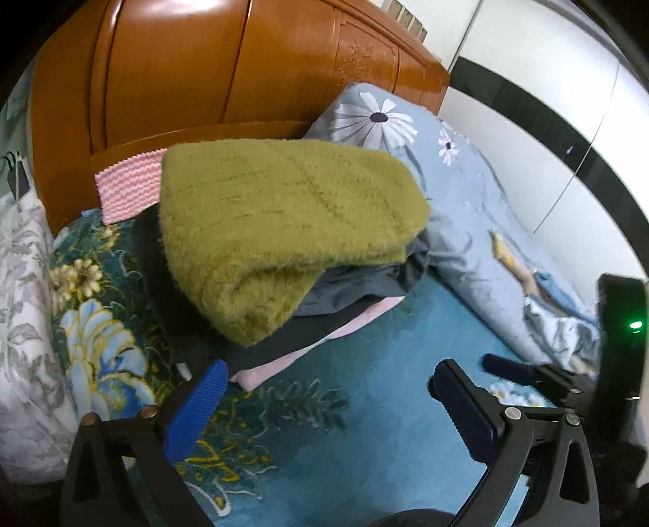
In this image, the depth of the point at (230, 437) is roughly 20 cm.
From the look of it, the point at (266, 120) is 49 cm from the camera.
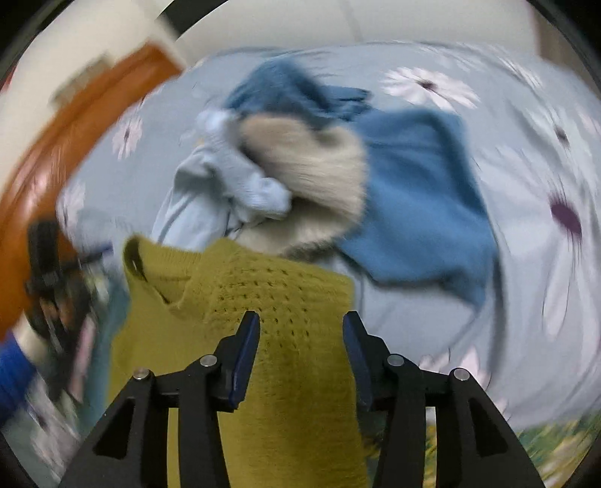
In this image, the depth of the point at (375, 389) is roughly 6 cm.
From the look of it, the point at (146, 203) is 45 cm from the camera.
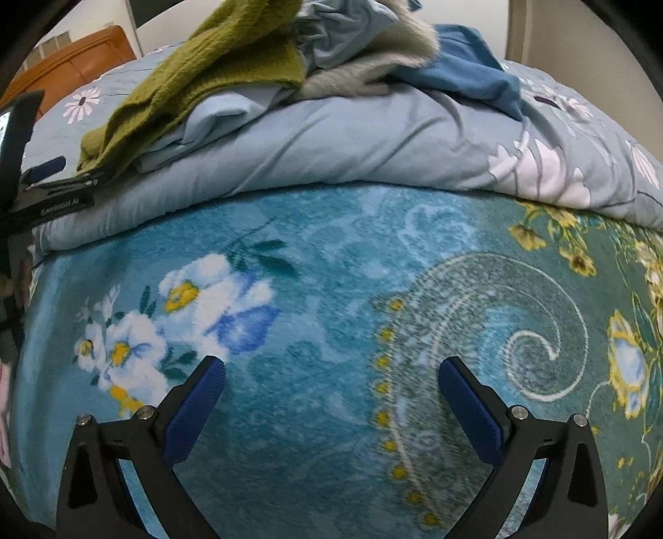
In this image, the depth of the point at (340, 356) is roughly 12 cm.
From the look of it, the point at (419, 346) is 11 cm from the camera.
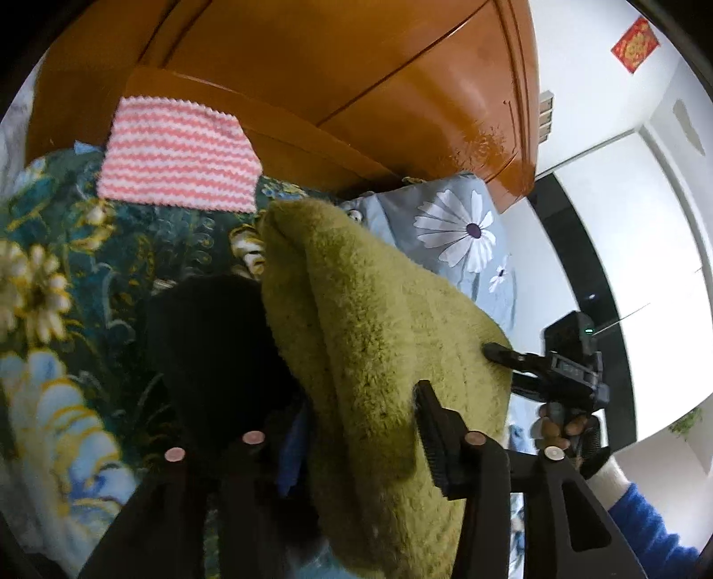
In this image, the depth of the point at (592, 283) is roughly 123 cm.
From the look of it, the point at (328, 264) is 11 cm from the camera.
